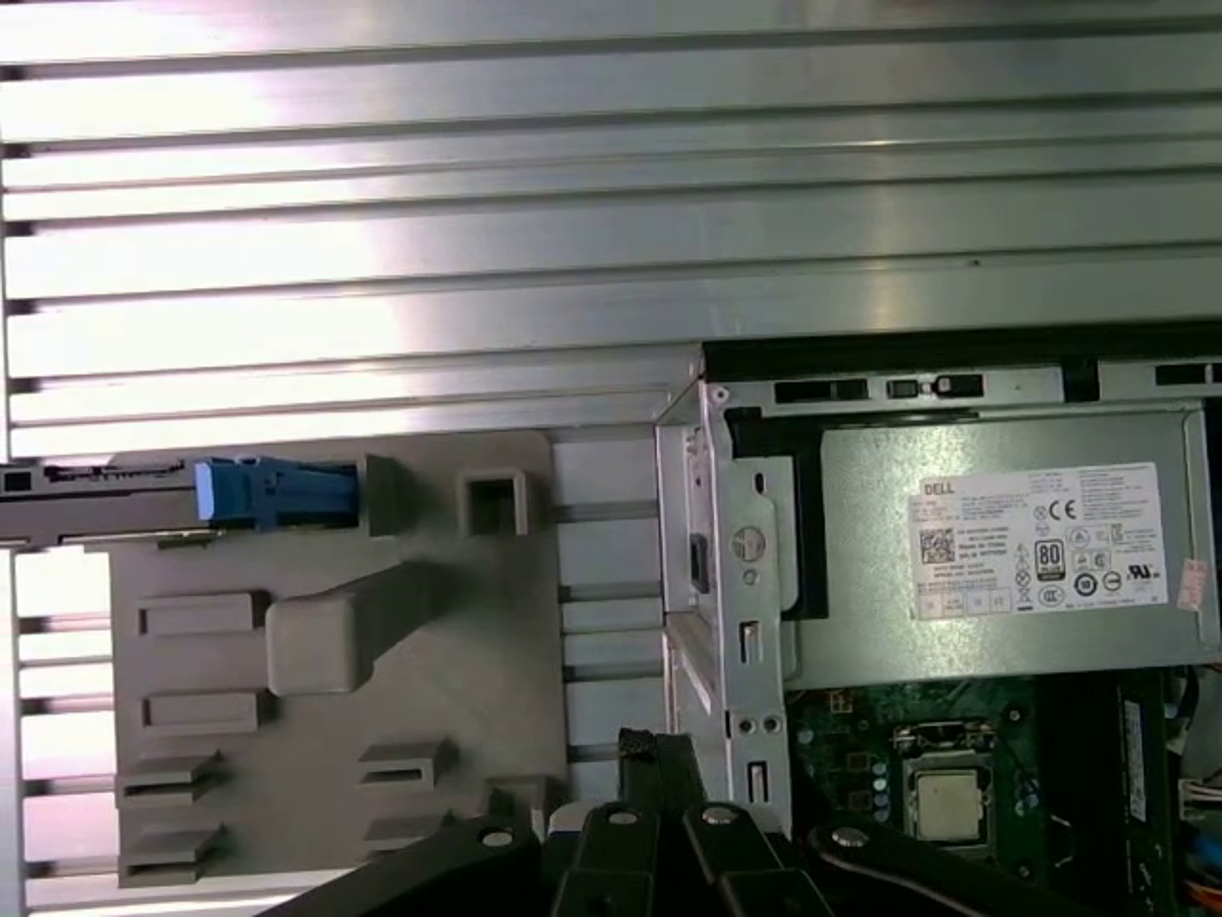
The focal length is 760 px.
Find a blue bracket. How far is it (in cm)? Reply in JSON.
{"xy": [239, 491], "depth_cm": 22.3}
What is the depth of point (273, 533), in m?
0.368
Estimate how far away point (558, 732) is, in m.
0.370
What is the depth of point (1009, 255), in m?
0.391
